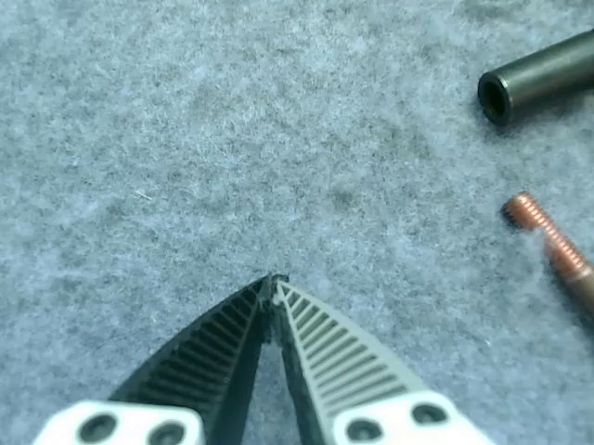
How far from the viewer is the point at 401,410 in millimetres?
74

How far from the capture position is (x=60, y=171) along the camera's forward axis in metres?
0.15

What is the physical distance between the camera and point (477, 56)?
141 mm

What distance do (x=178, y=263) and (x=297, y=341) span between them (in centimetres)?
5.9

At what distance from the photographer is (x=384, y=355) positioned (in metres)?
0.09

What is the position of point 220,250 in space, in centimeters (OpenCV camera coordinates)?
(-2.6, 1.0, 13.9)

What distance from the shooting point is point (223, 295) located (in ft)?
0.45

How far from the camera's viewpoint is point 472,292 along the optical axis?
0.435ft

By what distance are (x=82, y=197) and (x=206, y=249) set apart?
0.155 feet

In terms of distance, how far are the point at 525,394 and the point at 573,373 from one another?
1.6 centimetres

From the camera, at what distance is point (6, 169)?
0.15 meters

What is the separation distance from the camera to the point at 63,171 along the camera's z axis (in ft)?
0.48

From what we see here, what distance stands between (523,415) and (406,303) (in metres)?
0.05

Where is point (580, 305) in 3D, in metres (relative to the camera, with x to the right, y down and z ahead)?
(0.088, 0.026, 0.130)

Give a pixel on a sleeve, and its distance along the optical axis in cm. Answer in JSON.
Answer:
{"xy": [538, 82], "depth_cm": 12.4}
